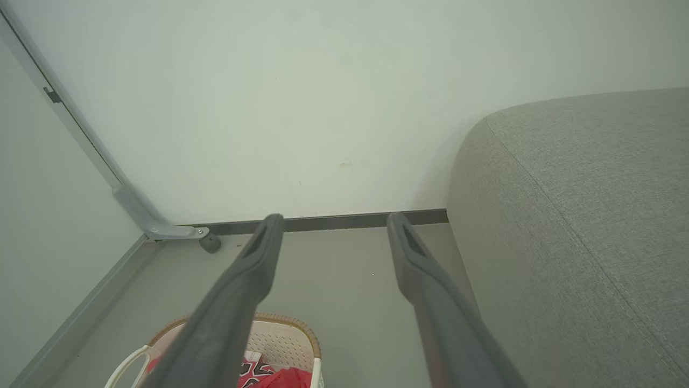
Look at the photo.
Q: depth from camera for the basket at (280,336)
Tell me briefly.
A: The depth is 17.1 inches.
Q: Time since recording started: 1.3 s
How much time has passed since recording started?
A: 1.3 seconds have passed since recording started.
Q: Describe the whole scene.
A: The view looks down at a grey floor in front of a plain white wall with a dark baseboard. A grey fabric sofa is on the right, a metal leg with a caster wheel is on the left, and a light-coloured basket with red fabric in it is at the bottom. Two dark gripper fingers reach in from the bottom edge.
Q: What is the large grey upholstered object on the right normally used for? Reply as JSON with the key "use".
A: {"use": "sitting or lounging on"}
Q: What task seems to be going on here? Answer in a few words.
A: Possibly handling laundry.
